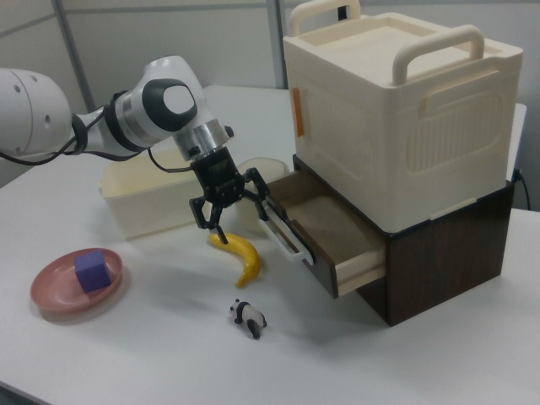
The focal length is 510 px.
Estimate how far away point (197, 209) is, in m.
0.927
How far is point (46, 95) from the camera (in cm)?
62.4
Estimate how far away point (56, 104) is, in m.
0.635
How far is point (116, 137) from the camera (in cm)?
84.4
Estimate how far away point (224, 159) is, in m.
0.924
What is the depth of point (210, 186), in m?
0.936
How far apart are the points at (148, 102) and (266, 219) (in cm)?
32.0
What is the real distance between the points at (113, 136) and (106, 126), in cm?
2.0
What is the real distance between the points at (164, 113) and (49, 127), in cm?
21.4
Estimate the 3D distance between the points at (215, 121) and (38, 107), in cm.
35.9
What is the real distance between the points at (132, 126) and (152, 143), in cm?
4.9
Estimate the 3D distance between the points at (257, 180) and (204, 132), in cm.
14.3
